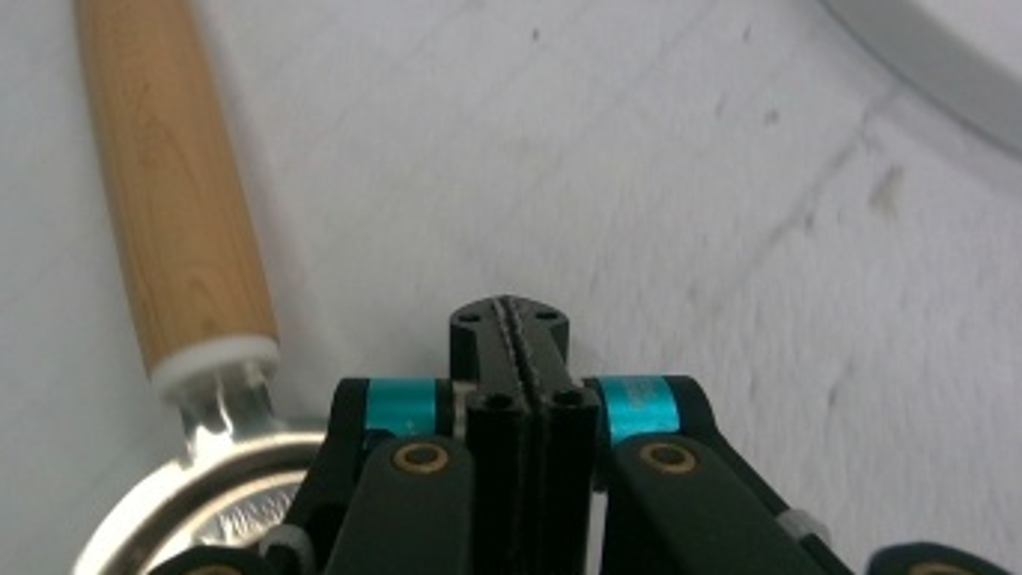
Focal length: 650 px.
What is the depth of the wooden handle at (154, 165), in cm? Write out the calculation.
Physical size ≈ 2.1 cm
Edges: (108, 175), (228, 150)
Size in the image = sqrt((228 - 108)^2 + (175 - 150)^2) = 123 px
Depth = focal length * physical size / size in the image = 650 * 2.1 / 123 = 11.1 cm
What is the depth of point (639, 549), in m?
0.064
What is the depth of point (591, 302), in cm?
11.7
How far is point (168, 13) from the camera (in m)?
0.125
